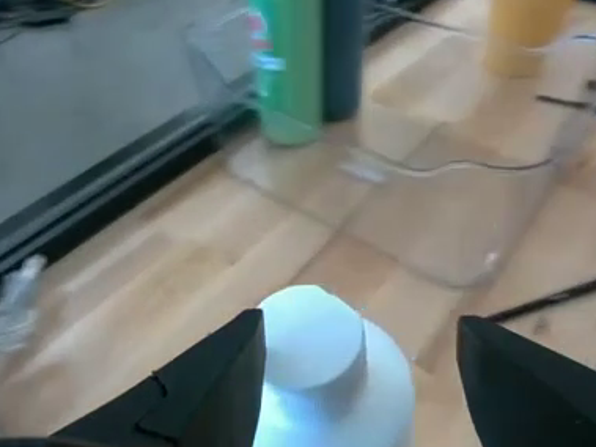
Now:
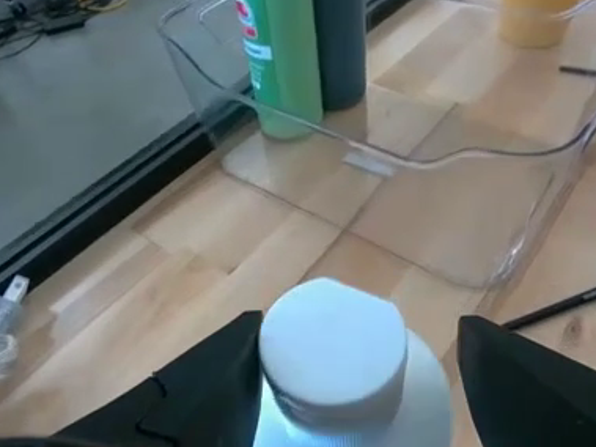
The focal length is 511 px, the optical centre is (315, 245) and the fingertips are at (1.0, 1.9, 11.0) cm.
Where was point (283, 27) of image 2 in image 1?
[292, 42]
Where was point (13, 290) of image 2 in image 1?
[29, 268]
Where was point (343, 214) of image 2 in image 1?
[338, 216]
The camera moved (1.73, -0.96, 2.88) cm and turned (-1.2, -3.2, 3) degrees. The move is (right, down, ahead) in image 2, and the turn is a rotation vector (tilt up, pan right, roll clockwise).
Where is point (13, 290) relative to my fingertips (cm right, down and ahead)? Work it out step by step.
Match in image 1: (29, 268)
Lens distortion: small
Without the rotation = (29, 268) rotated by (1.2, 3.2, -3) degrees = (67, 271)
Disparity in x = 67 - 13 = 54 px
Pixels from centre = 67 - 315 = -248 px
Depth = (focal length × move right - pixels from centre × move ahead) / disparity = (511 × 1.73 - (-248) × 2.88) / 54 = (884.03 - (-714.24)) / 54 = 1598.27 / 54 = 29.6 cm
Right of the camera ≈ -17.7 cm
Down from the camera ≈ 2.6 cm
From the fingertips = (right, down, depth) - fingertips = (-17.7, 2.6, 29.6) - (1.0, 1.9, 11.0) = (-18.7, 0.7, 18.6) cm
Would the fingertips close on that exact spot? no
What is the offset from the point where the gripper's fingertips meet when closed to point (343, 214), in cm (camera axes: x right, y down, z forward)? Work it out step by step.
Match in image 1: (338, 216)
Lens distortion: small
Without the rotation = (338, 216) rotated by (1.2, 3.2, -3) degrees = (365, 203)
Disparity in x = 365 - 343 = 22 px
Pixels from centre = 365 - 315 = 50 px
Depth = (focal length × move right - pixels from centre × move ahead) / disparity = (511 × 1.73 - 50 × 2.88) / 22 = (884.03 - 144) / 22 = 740.03 / 22 = 33.6 cm
Right of the camera = (x - centre x) × depth / focal length = (343 - 315) × 33.6 / 511 = 1.8 cm
Down from the camera = (y - centre y) × depth / focal length = (214 - 245) × 33.6 / 511 = -2.0 cm
From the fingertips = (right, down, depth) - fingertips = (1.8, -2.0, 33.6) - (1.0, 1.9, 11.0) = (0.8, -3.9, 22.6) cm
Would the fingertips close on that exact spot? no
